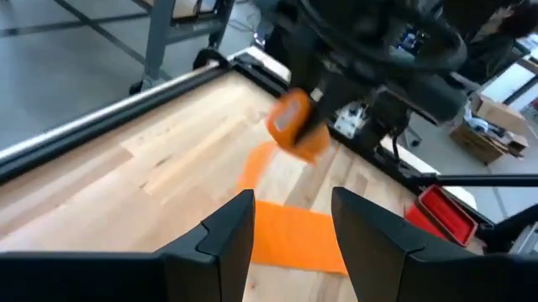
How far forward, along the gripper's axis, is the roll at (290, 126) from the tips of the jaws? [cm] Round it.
Looks like 12 cm.
